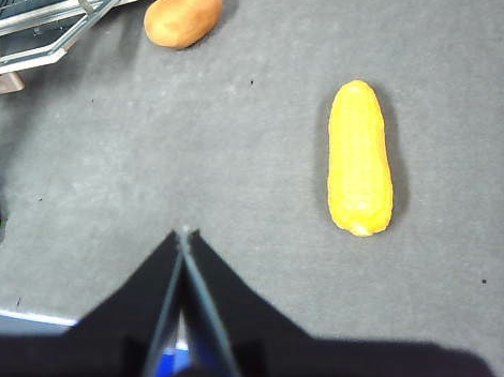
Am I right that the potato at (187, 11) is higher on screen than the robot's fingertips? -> yes
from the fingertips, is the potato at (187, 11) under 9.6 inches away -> no
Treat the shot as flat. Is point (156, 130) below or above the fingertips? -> above
